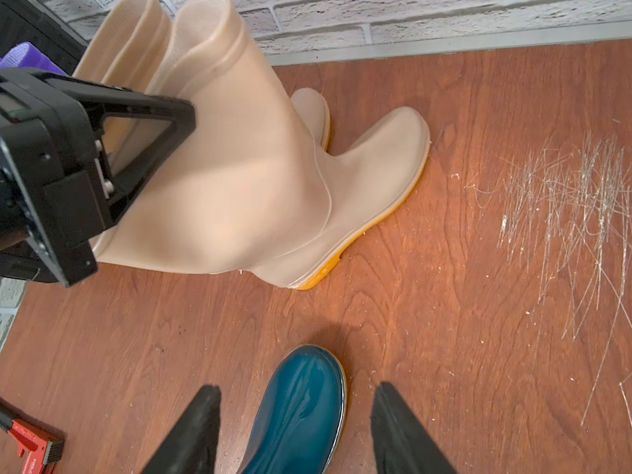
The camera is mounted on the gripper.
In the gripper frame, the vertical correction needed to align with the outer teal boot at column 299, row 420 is 219 mm down.
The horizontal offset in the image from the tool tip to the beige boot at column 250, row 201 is 36 mm to the left.
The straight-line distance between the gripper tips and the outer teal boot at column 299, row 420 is 260 mm.
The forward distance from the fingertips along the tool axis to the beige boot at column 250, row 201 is 155 mm.
